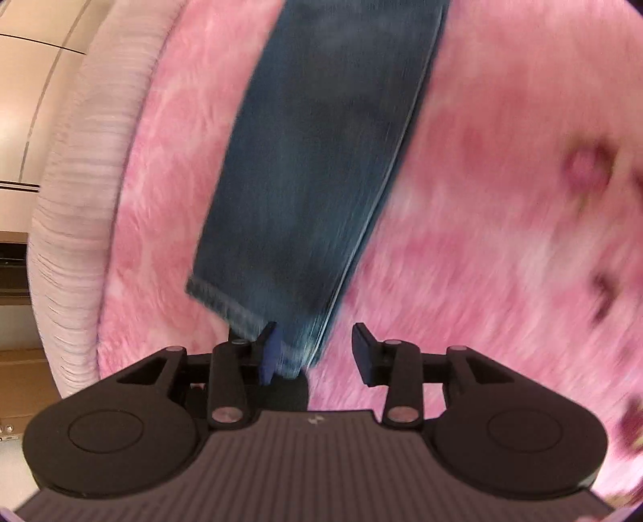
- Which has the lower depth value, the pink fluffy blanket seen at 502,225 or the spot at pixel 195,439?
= spot at pixel 195,439
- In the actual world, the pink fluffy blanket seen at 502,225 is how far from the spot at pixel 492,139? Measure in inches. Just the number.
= 2.1
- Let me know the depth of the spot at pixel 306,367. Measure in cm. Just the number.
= 20.5
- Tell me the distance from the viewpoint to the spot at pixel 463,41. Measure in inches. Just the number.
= 5.8
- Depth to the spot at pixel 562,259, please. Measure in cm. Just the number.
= 12.2
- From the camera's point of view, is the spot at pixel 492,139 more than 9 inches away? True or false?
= False
